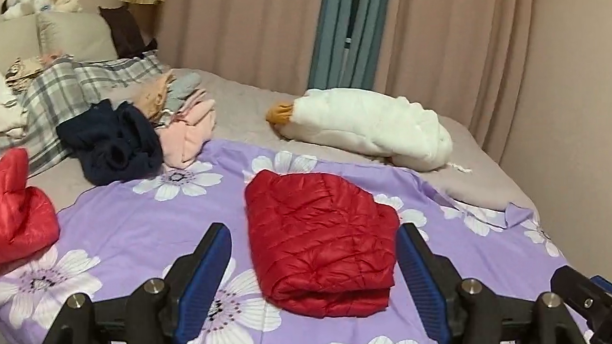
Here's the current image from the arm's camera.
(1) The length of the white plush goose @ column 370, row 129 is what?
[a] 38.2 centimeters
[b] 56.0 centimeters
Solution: [b] 56.0 centimeters
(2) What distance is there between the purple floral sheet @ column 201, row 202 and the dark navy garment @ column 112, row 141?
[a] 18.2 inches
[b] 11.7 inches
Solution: [b] 11.7 inches
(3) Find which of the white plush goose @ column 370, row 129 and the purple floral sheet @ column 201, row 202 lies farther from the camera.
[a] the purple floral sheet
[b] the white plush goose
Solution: [b] the white plush goose
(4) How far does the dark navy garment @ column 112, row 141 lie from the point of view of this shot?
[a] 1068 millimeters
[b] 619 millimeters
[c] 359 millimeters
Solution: [b] 619 millimeters
